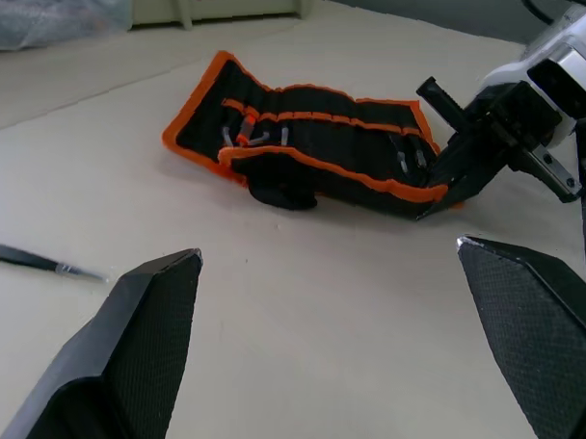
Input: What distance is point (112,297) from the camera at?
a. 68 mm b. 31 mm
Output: a. 68 mm
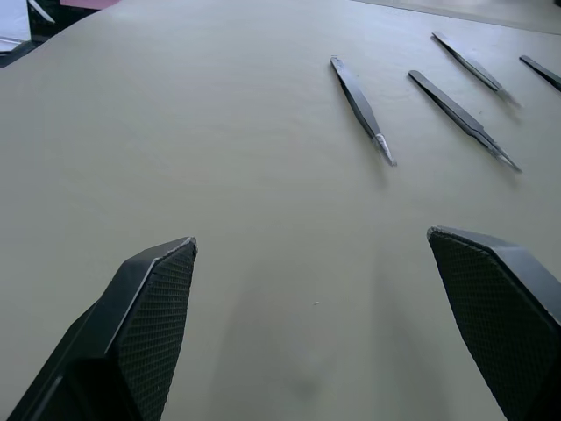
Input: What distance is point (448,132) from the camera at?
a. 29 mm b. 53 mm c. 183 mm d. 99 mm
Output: c. 183 mm
